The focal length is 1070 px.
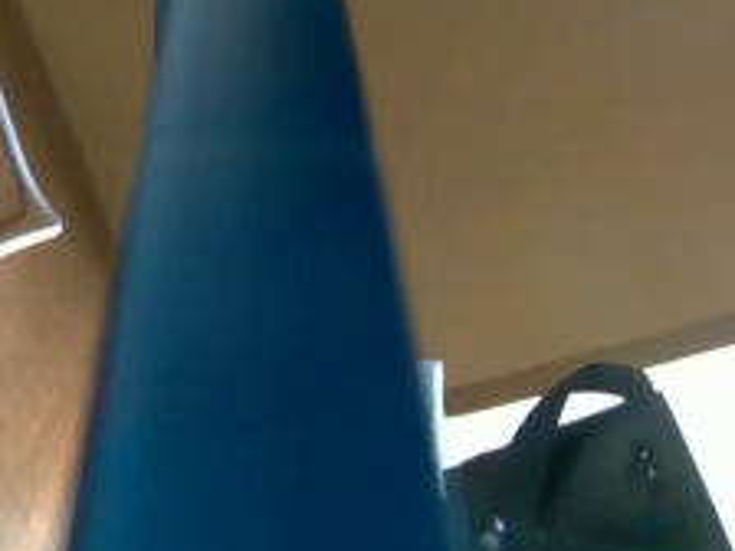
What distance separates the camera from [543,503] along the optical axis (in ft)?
0.923

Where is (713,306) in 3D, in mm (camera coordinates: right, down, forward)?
(317, 28, 1023)

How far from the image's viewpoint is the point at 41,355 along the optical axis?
0.727 meters

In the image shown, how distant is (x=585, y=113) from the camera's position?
0.970m

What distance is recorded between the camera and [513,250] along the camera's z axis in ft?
3.298

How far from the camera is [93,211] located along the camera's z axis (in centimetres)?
95.1

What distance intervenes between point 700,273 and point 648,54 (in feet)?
0.689

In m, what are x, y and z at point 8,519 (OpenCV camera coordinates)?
(-0.209, 0.142, 0.603)

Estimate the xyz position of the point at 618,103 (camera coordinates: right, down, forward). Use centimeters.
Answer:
(21.9, -15.4, 96.7)

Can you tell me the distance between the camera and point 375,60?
37.50 inches

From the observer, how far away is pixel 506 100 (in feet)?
3.164

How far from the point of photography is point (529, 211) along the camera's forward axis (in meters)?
0.995

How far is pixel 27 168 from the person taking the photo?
2.660 feet
